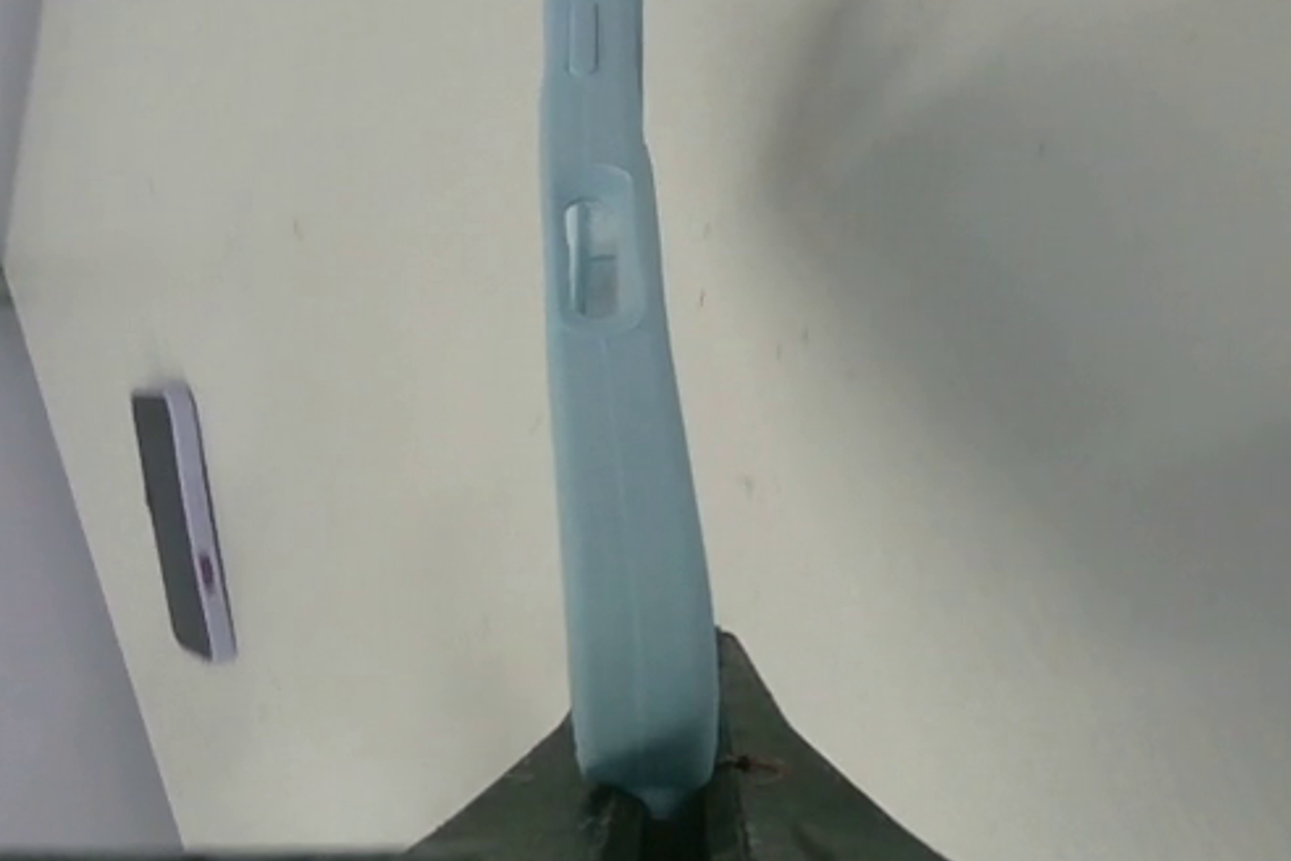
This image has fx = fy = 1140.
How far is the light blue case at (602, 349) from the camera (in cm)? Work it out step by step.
Actual size ≈ 1.1 cm
Opposite edges: (550, 353), (668, 345)
Size in pixels = √((668 - 550)² + (353 - 345)²) = 118 px
Distance from the camera = focal length × actual size / size in pixels = 1140 × 1.1 / 118 = 10.6 cm
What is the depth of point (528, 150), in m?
0.330
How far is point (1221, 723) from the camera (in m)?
0.202
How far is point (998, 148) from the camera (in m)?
0.215
